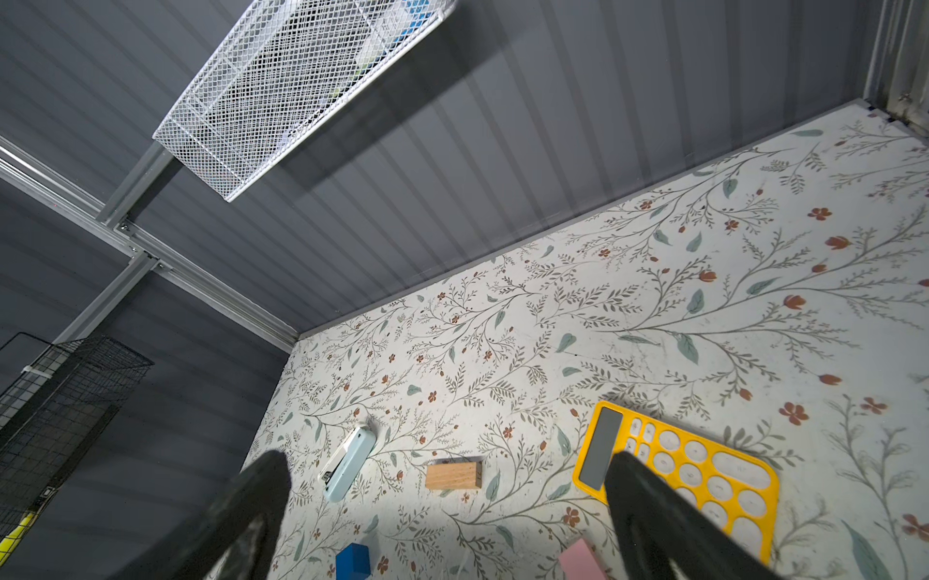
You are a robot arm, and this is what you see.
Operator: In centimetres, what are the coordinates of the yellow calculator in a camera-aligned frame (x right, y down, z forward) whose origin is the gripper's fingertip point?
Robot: (22.7, 10.0, 17.1)
